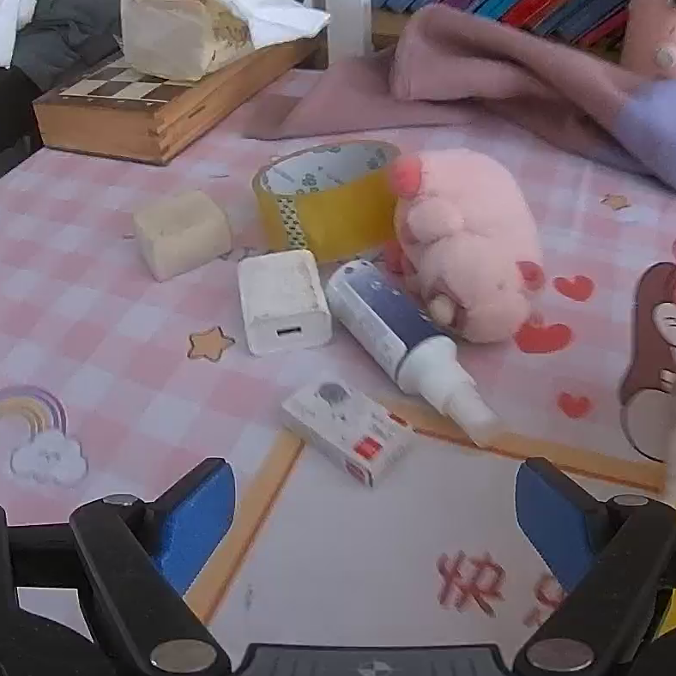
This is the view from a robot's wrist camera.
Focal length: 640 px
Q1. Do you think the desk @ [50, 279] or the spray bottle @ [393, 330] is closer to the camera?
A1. spray bottle

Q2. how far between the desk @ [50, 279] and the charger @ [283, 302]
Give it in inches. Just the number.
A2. 6.8

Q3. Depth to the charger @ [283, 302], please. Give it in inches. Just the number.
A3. 12.8

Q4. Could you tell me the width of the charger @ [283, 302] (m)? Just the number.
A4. 0.043

